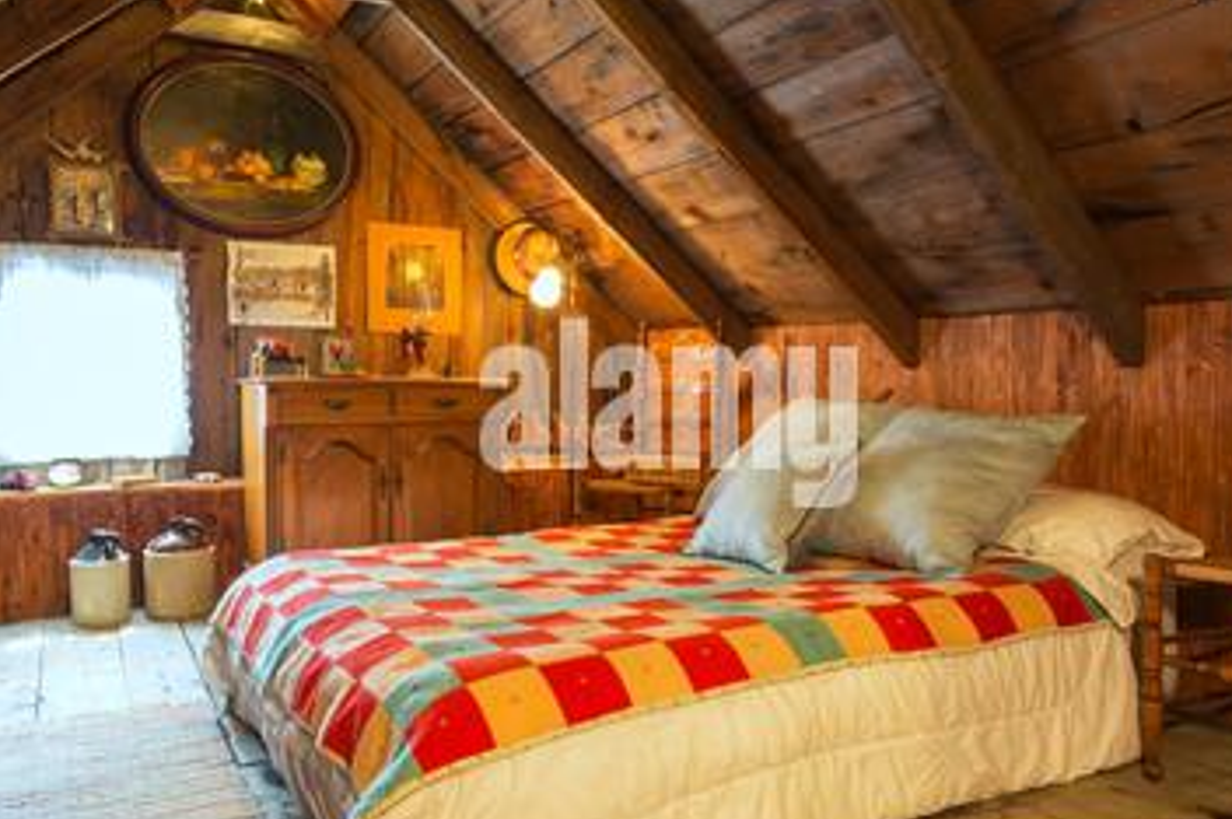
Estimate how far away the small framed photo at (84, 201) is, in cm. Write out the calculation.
Edge pixels: (83, 163), (83, 240)
Actual size ≈ 30.9 cm
Size in the image = 240 - 163 = 77 px
Focal length ≈ 1020 px
Depth = focal length × actual size / size in the image = 1020 × 30.9 / 77 = 409.3 cm
